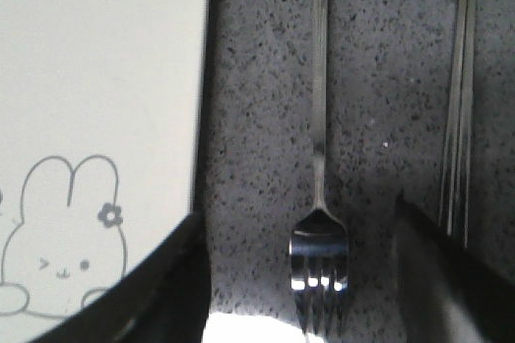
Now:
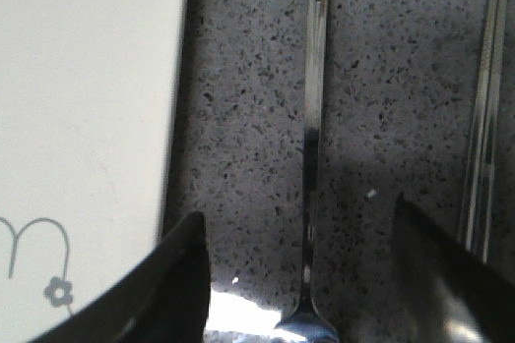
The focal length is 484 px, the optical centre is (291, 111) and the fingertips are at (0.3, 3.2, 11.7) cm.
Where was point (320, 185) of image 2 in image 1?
[328, 118]
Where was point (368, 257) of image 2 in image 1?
[370, 174]
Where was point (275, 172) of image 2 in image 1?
[289, 109]
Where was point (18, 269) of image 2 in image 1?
[75, 198]
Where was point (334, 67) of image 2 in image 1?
[335, 20]
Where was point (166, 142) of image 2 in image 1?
[198, 89]
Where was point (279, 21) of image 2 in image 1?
out of view
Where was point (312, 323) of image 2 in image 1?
[326, 223]
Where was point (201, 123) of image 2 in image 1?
[226, 71]
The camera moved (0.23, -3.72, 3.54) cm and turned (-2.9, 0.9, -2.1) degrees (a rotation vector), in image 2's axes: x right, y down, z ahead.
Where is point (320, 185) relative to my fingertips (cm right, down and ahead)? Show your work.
In image 1: (328, 118)
Lens distortion: small
Corrected for the turn = (328, 118) rotated by (2.9, -0.9, 2.1) degrees = (321, 95)
Parallax in y = 95 - 185 = -90 px
Pixels from centre = 95 - 111 = -16 px
Depth = (focal length · move down - pixels from centre · move ahead) / parallax = (484 · (-3.72) - (-16) · 3.54) / (-90) = (-1800.48 - (-56.64)) / (-90) = -1743.84 / (-90) = 19.4 cm
Right of the camera = (x - centre x) · depth / focal length = (320 - 291) · 19.4 / 484 = 1.2 cm
Down from the camera = (y - centre y) · depth / focal length = (185 - 111) · 19.4 / 484 = 3.0 cm
Offset = (right, down, depth) - fingertips = (1.2, 3.0, 19.4) - (0.3, 3.2, 11.7) = (0.9, -0.2, 7.7) cm
Would closing now pinch that exact spot? no
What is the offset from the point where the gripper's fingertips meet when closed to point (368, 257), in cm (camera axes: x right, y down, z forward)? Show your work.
In image 1: (370, 174)
Lens distortion: small
Corrected for the turn = (370, 174) rotated by (2.9, -0.9, 2.1) degrees = (360, 152)
Parallax in y = 152 - 257 = -105 px
Pixels from centre = 152 - 111 = 41 px
Depth = (focal length · move down - pixels from centre · move ahead) / parallax = (484 · (-3.72) - 41 · 3.54) / (-105) = (-1800.48 - 145.14) / (-105) = -1945.62 / (-105) = 18.5 cm
Right of the camera = (x - centre x) · depth / focal length = (368 - 291) · 18.5 / 484 = 2.9 cm
Down from the camera = (y - centre y) · depth / focal length = (257 - 111) · 18.5 / 484 = 5.6 cm
Offset = (right, down, depth) - fingertips = (2.9, 5.6, 18.5) - (0.3, 3.2, 11.7) = (2.6, 2.4, 6.8) cm
Would closing now pinch that exact spot? no
